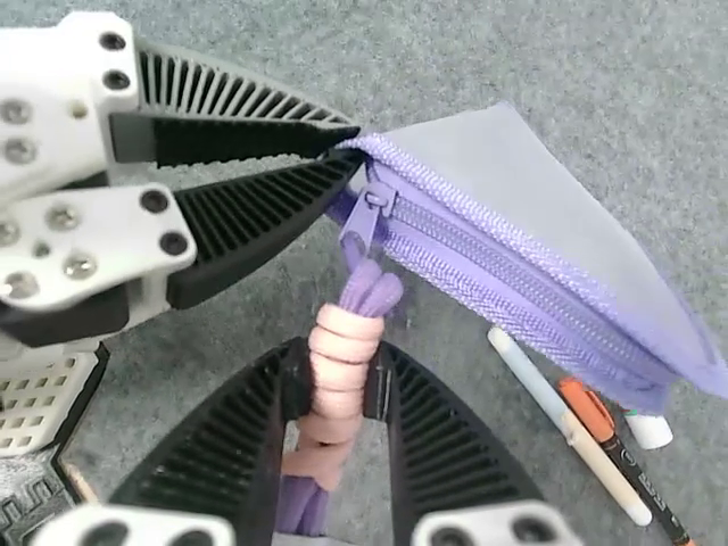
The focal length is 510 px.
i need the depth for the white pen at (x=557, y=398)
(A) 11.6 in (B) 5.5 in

A

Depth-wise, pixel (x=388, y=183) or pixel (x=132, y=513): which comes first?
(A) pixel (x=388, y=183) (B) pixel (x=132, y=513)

B

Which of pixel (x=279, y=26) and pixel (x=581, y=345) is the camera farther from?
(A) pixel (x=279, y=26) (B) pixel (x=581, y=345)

A

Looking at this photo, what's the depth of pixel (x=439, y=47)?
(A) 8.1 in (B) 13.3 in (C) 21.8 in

B

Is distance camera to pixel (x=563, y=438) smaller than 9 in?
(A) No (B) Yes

A

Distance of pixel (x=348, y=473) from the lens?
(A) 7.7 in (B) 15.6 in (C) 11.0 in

C

